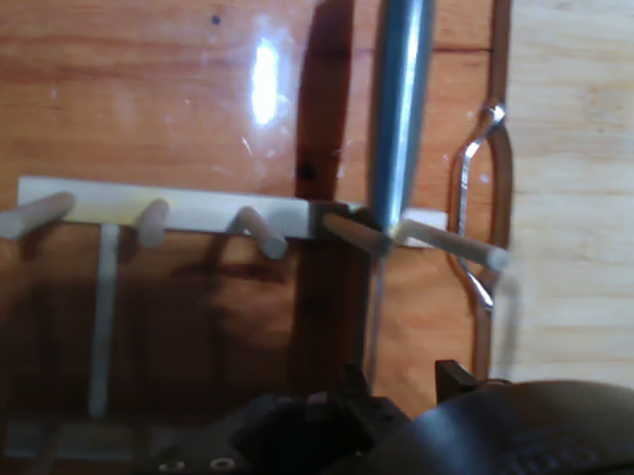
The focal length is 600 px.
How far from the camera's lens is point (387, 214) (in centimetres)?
23.0

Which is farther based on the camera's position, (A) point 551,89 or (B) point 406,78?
(A) point 551,89

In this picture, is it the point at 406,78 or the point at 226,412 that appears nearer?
the point at 406,78

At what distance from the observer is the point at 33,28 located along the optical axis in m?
0.284

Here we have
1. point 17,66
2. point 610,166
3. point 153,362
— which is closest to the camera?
point 17,66

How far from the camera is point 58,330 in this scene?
0.984 feet

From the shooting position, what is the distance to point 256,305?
0.320 meters

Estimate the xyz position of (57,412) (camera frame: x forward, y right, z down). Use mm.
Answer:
(303, -133, 90)

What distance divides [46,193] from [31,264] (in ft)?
0.130

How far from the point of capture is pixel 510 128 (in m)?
0.323

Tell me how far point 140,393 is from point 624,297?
0.899 feet

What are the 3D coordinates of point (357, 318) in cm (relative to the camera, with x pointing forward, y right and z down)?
(33.1, 2.2, 4.5)

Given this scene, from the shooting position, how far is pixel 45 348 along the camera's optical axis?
0.300m

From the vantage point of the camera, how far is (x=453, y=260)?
1.118ft

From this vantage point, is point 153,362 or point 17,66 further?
point 153,362

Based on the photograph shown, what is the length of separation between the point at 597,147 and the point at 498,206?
6.1 cm

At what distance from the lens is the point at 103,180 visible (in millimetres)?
297

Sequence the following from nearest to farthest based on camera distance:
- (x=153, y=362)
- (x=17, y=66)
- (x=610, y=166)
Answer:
(x=17, y=66) < (x=153, y=362) < (x=610, y=166)

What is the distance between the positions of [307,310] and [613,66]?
0.213 metres

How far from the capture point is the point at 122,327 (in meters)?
0.306

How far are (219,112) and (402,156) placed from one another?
0.390 ft

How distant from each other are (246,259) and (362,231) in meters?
0.098

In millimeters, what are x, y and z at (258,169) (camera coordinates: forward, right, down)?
(314, -31, -36)
